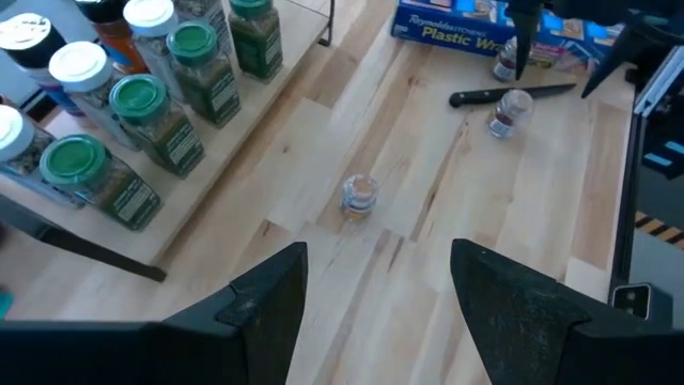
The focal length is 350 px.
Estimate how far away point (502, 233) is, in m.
0.428
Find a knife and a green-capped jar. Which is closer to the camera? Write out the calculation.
Knife: pixel (483, 96), depth ≈ 50.0 cm
Green-capped jar: pixel (81, 167), depth ≈ 25.4 cm
Depths: 25.4 < 50.0
Closer to the camera: green-capped jar
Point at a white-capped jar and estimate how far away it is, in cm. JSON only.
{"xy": [81, 68], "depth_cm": 28.8}
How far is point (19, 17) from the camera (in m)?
0.297
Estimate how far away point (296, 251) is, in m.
0.095
